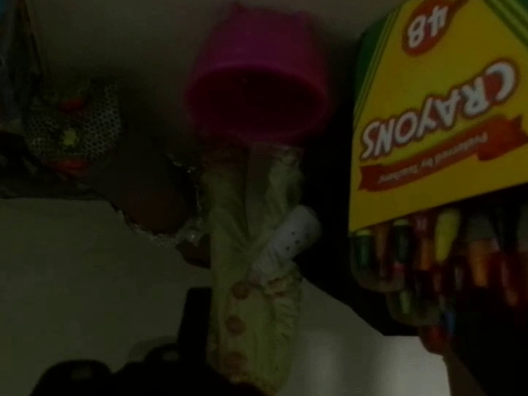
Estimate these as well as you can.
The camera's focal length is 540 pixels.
estimated width of the pink cup: 5.0 cm
nearest pick (the pink cup, the yellow-and-green crayon box): the yellow-and-green crayon box
